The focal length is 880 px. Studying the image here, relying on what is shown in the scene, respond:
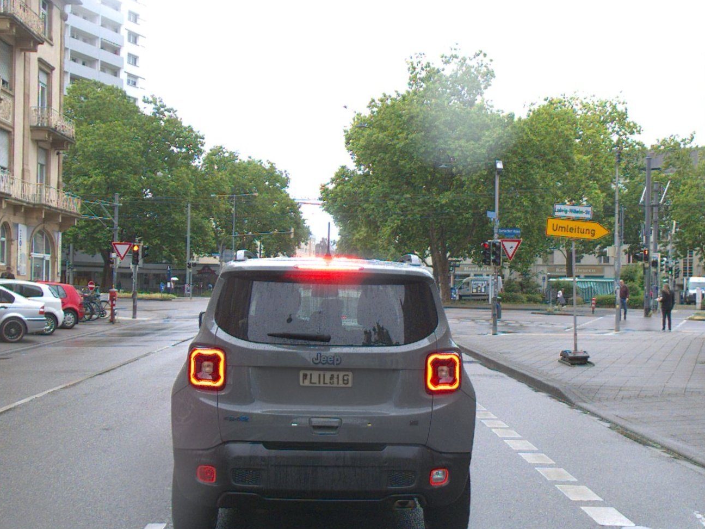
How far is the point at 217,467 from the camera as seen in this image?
4.62m

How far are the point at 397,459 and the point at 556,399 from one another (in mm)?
8408

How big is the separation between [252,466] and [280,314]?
0.80m

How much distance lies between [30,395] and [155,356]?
667 cm

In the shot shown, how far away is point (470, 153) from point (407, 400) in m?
65.8

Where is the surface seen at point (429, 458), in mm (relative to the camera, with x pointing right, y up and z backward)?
(414, -993, -4691)

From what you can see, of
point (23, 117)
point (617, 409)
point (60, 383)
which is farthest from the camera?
point (23, 117)

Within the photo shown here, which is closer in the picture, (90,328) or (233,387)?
(233,387)

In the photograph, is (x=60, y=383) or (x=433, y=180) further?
(x=433, y=180)

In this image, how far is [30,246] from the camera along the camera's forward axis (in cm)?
4163

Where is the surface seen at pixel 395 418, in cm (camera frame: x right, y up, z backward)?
(23, -79, -470)

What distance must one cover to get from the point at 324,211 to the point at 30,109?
39.5 m

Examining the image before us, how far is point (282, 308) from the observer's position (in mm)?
4806

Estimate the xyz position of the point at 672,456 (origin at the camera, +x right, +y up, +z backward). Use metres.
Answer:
(3.06, -1.75, -8.32)

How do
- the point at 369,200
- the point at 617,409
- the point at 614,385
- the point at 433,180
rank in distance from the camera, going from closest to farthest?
the point at 617,409, the point at 614,385, the point at 369,200, the point at 433,180

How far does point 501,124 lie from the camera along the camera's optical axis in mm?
70761

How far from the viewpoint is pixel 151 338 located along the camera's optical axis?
2582 cm

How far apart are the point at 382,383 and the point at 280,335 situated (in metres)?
0.60

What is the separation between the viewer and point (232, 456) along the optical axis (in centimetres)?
475

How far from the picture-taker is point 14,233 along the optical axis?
39461 mm

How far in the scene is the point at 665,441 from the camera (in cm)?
907

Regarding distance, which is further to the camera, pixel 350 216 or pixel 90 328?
pixel 350 216

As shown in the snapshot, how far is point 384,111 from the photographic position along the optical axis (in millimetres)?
73122
